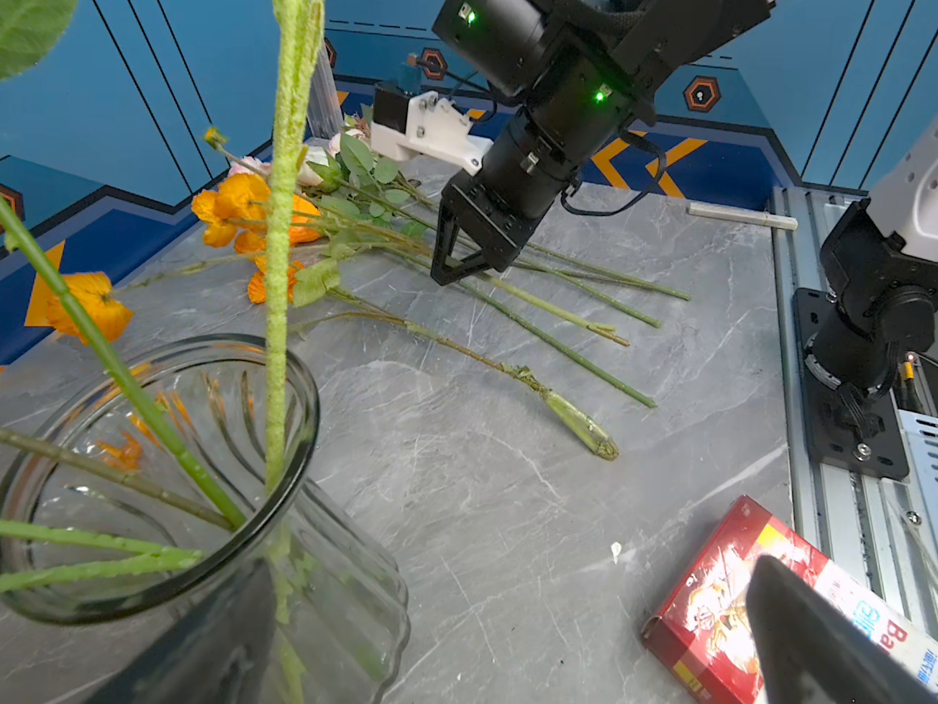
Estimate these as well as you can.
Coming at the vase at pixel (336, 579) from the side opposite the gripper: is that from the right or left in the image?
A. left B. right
A
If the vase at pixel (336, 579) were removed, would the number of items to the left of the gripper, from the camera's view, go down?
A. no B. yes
B
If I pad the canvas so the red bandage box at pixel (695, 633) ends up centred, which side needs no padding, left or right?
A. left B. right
A
